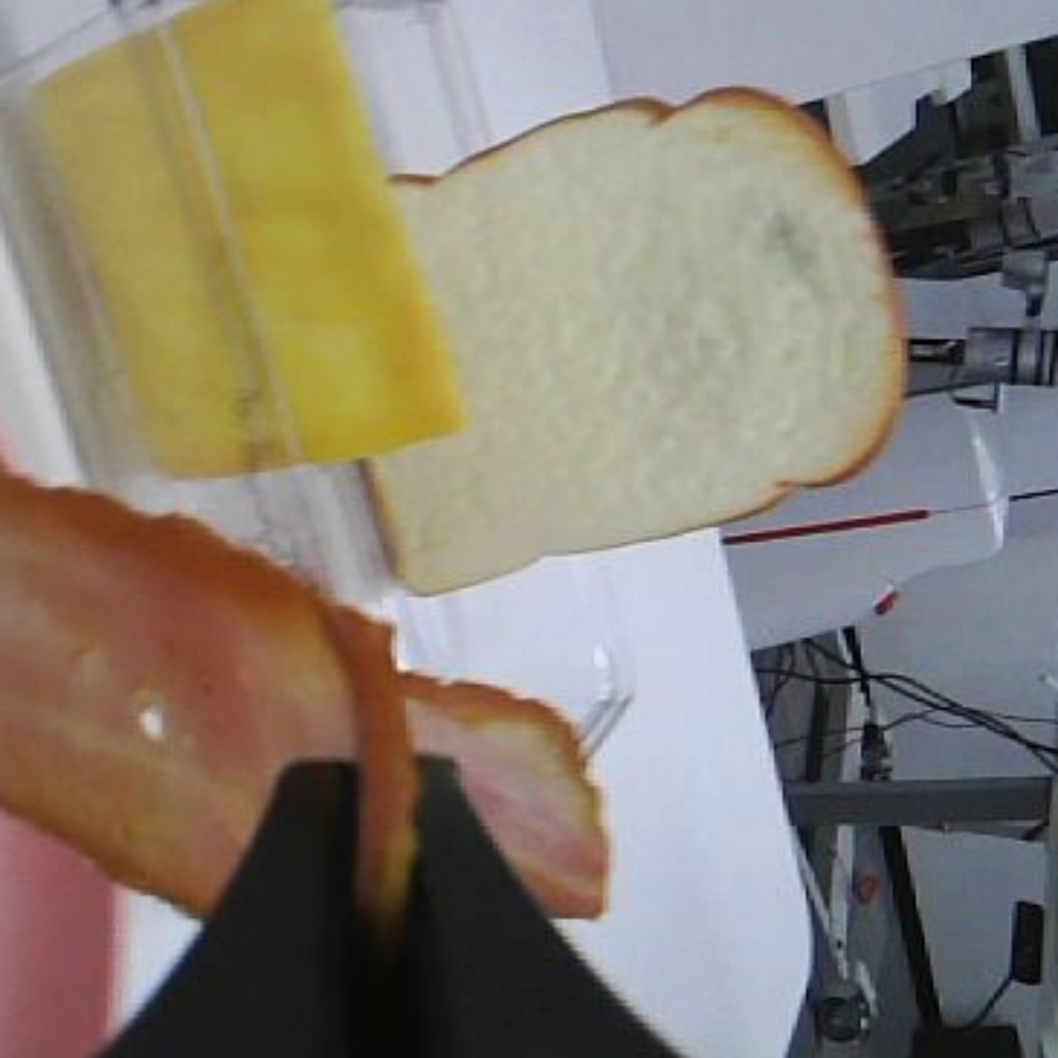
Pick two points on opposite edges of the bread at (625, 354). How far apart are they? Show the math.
Real size ≈ 10.0 cm
Edges: (567, 120), (669, 530)
Size in the image = √((669 - 567)² + (530 - 120)²) = 422 px
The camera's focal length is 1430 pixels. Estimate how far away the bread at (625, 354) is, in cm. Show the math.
Distance = focal length × real size / size in the image = 1430 × 10.0 / 422 = 33.9 cm
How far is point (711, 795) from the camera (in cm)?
58.8
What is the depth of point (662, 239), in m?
0.33
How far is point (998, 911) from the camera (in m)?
3.37
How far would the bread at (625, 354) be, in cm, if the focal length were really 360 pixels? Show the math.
Distance = focal length × real size / size in the image = 360 × 10.0 / 422 = 8.5 cm
